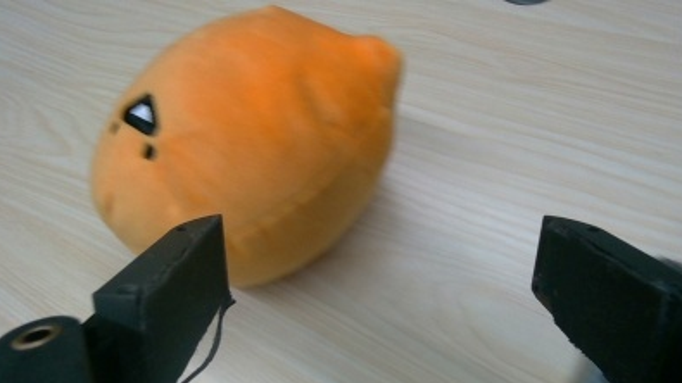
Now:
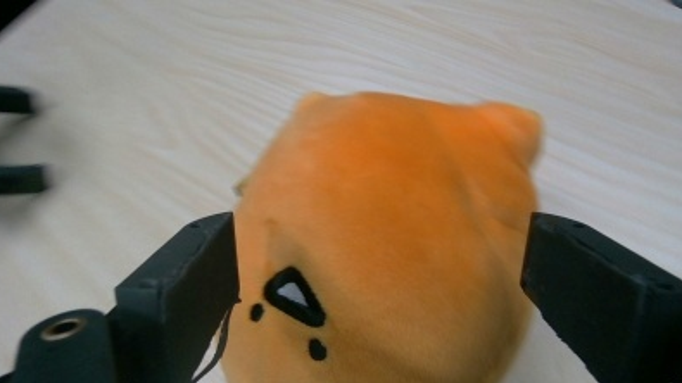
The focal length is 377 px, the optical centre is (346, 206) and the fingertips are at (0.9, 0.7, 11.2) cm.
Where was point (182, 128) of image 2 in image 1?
[76, 135]
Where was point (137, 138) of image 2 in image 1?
[27, 149]
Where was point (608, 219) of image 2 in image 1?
[468, 168]
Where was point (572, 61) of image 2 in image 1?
[430, 46]
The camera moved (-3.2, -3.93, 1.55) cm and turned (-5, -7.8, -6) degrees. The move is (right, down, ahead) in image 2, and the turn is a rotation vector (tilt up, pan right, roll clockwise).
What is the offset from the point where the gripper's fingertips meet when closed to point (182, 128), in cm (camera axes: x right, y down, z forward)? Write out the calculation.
Same point in image 1: (76, 135)
Lens distortion: small
Corrected for the turn = (76, 135) rotated by (5, 7.8, 6) degrees = (152, 84)
Disparity in y = 84 − 128 = -44 px
Pixels from centre = 84 − 206 = -122 px
Depth = (focal length × move down − pixels from centre × move ahead) ÷ disparity = (377 × (-3.93) − (-122) × 1.55) ÷ (-44) = (-1481.61 − (-189.1)) ÷ (-44) = -1292.51 ÷ (-44) = 29.4 cm
Right of the camera ≈ -12.9 cm
Down from the camera ≈ -6.1 cm
From the fingertips = (right, down, depth) − fingertips = (-12.9, -6.1, 29.4) − (0.9, 0.7, 11.2) = (-13.8, -6.8, 18.2) cm
Would the fingertips close on that exact spot? no
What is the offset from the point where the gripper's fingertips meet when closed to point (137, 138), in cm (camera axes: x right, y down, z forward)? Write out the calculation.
Same point in image 1: (27, 149)
Lens distortion: small
Corrected for the turn = (27, 149) rotated by (5, 7.8, 6) degrees = (110, 94)
Disparity in y = 94 − 138 = -44 px
Pixels from centre = 94 − 206 = -112 px
Depth = (focal length × move down − pixels from centre × move ahead) ÷ disparity = (377 × (-3.93) − (-112) × 1.55) ÷ (-44) = (-1481.61 − (-173.6)) ÷ (-44) = -1308.01 ÷ (-44) = 29.7 cm
Right of the camera ≈ -16.6 cm
Down from the camera ≈ -5.4 cm
From the fingertips = (right, down, depth) − fingertips = (-16.6, -5.4, 29.7) − (0.9, 0.7, 11.2) = (-17.5, -6.1, 18.5) cm
Would the fingertips close on that exact spot? no
